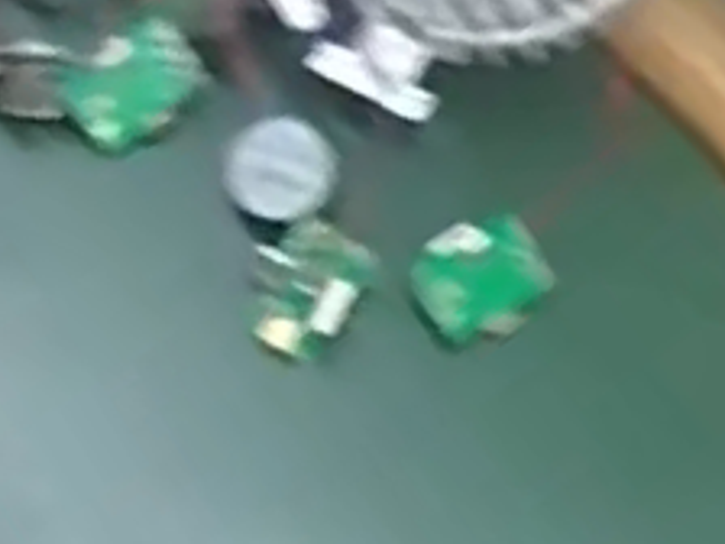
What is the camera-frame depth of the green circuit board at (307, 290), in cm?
40.9
